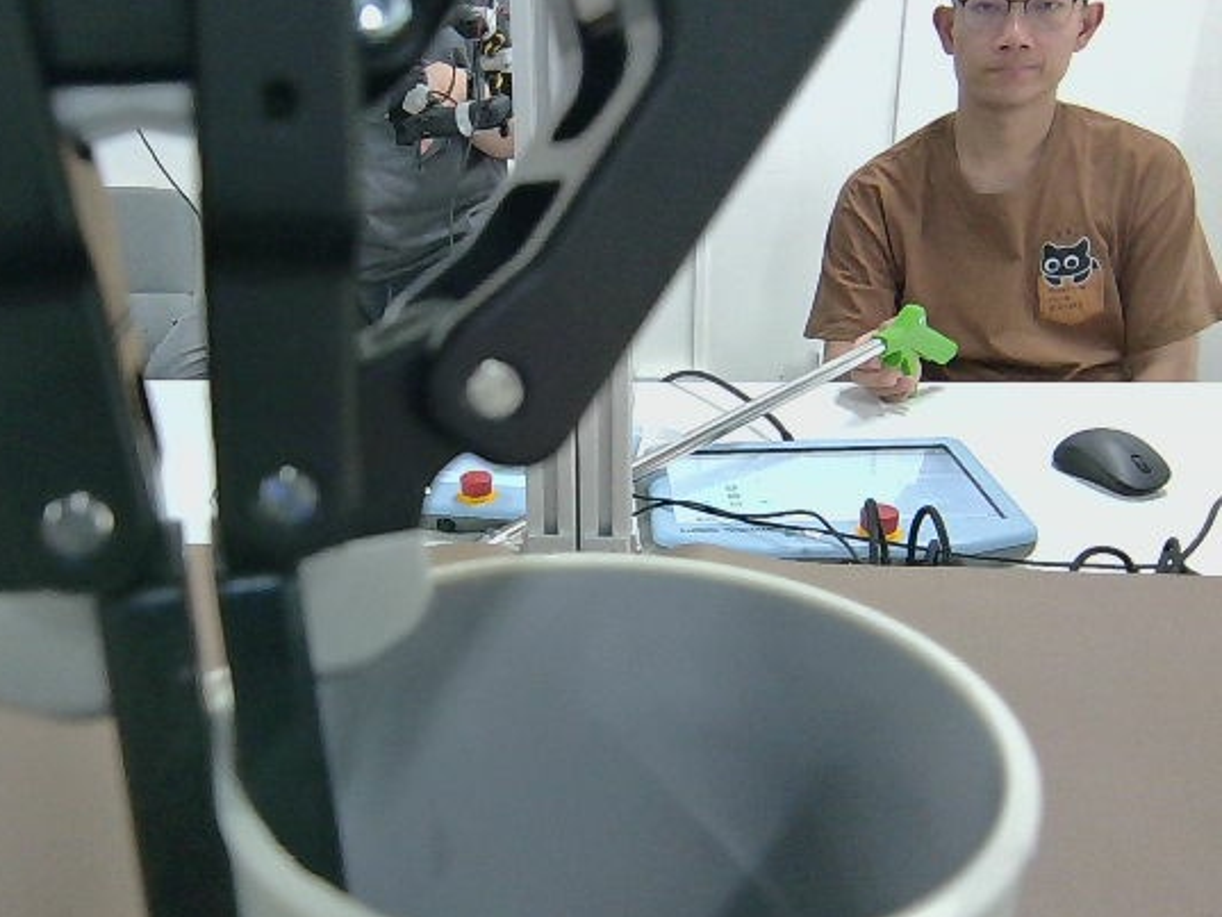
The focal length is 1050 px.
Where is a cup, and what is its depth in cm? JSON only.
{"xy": [633, 777], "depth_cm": 15.0}
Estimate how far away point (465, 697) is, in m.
0.145
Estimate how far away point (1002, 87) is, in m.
1.366
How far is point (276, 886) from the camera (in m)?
0.085
